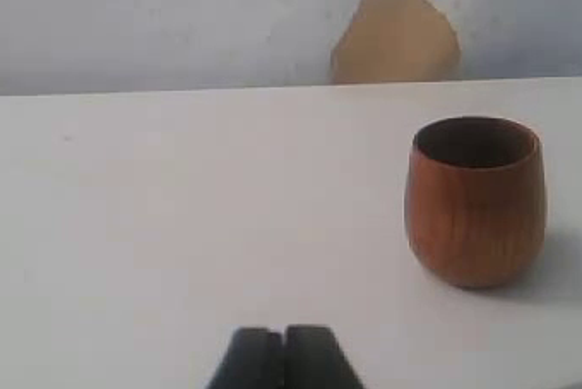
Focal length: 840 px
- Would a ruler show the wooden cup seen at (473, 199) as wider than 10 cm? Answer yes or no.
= no
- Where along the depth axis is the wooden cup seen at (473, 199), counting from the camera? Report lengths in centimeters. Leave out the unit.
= 41.3
